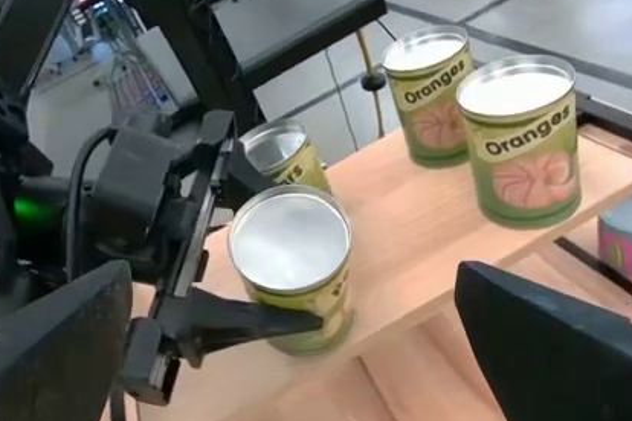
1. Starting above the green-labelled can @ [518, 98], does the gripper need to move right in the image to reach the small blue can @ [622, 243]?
Yes.
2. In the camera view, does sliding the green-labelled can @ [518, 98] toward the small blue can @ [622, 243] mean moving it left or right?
Right.
